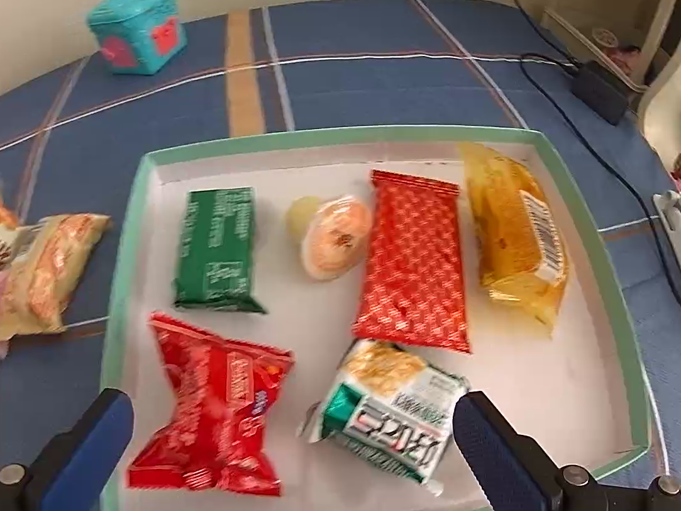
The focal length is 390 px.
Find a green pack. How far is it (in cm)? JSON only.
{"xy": [215, 248], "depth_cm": 20.6}
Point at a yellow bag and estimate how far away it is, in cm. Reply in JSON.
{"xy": [522, 238], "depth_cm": 16.5}
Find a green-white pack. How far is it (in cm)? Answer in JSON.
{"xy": [384, 415], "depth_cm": 15.9}
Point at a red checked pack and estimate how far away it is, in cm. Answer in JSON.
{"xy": [415, 270], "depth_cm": 19.7}
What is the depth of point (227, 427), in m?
0.146
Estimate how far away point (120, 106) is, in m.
0.320
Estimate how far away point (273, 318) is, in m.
0.213
